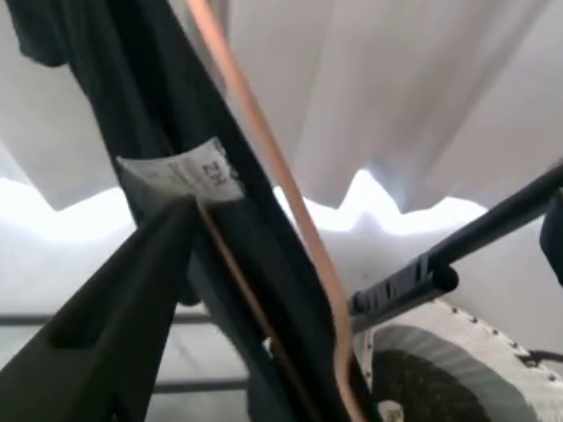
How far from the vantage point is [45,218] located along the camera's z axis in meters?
1.06

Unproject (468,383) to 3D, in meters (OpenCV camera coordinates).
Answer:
(0.374, 0.346, 0.887)

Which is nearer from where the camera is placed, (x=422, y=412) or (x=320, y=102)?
(x=320, y=102)

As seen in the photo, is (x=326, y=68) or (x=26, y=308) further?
(x=26, y=308)

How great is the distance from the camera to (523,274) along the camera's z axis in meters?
1.20

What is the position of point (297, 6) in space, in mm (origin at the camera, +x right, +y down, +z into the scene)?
(21, -255, 581)

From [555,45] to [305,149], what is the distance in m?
0.44

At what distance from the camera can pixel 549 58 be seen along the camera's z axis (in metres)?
0.67

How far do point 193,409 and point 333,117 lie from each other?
2.204ft

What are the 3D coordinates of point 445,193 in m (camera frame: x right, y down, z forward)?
(0.396, -0.042, 1.088)

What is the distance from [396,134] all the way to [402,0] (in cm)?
31.0

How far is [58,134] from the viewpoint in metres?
0.83

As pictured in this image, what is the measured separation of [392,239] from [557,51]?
0.60 meters

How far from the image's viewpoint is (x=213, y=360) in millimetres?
1036

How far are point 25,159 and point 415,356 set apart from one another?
0.82m

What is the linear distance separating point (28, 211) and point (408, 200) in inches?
33.40

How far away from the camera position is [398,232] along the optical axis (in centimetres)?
115.8

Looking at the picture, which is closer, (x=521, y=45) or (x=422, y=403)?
(x=521, y=45)

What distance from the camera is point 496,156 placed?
3.092ft

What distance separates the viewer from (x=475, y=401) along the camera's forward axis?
0.90 m

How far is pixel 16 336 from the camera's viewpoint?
1.00 m
